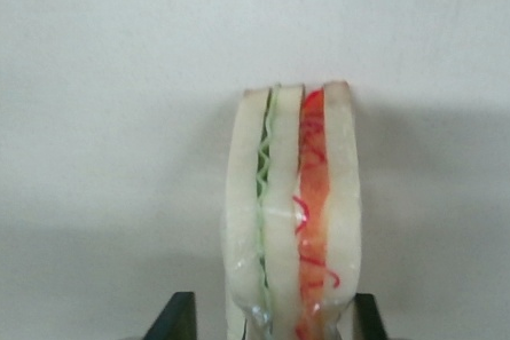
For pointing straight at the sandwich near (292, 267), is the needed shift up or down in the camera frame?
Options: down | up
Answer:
up
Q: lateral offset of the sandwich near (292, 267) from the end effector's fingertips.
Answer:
right 0.7 cm
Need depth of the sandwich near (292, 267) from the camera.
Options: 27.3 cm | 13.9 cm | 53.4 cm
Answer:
13.9 cm
